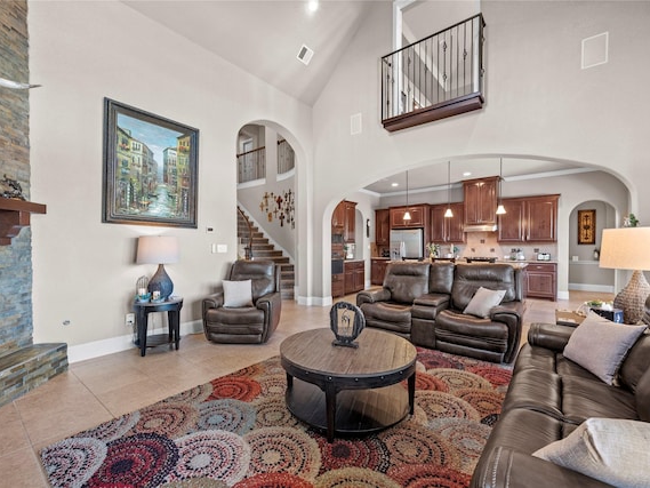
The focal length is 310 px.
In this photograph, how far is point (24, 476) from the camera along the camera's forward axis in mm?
1603

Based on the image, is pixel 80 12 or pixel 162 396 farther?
pixel 80 12

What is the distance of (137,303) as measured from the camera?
11.0 ft

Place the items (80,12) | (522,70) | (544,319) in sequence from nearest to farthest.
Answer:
1. (80,12)
2. (522,70)
3. (544,319)

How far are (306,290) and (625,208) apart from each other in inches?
265

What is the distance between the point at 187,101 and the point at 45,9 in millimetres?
1522

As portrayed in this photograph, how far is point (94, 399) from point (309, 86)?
556 centimetres

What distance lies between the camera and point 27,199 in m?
2.87

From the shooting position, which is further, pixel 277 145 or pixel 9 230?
pixel 277 145

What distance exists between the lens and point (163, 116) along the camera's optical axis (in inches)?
155

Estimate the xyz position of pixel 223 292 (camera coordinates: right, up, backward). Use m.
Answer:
(-1.39, -0.66, -4.18)

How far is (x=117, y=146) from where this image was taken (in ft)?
11.4

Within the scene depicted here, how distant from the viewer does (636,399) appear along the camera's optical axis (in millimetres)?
1508

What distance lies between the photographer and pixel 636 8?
11.2 feet

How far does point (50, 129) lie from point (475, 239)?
27.9 feet

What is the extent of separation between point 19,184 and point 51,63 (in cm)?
128

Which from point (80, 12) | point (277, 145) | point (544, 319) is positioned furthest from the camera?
point (277, 145)

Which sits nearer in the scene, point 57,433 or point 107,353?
point 57,433

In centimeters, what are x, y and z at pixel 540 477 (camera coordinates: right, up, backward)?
(56, -60, -80)

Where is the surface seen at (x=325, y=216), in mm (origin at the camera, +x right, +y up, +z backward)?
(1, 535, -6020)

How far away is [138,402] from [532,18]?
6.09 metres

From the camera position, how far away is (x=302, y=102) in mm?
5958

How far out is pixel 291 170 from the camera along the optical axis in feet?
25.0
